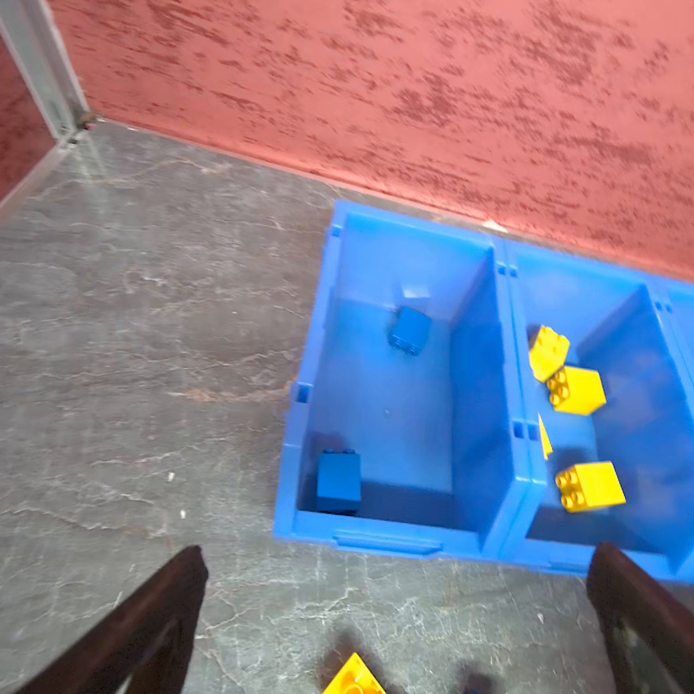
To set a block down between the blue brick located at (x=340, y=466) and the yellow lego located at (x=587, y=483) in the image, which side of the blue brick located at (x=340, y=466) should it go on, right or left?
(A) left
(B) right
B
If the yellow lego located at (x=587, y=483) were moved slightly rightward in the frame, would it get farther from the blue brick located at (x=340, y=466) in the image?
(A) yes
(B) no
A
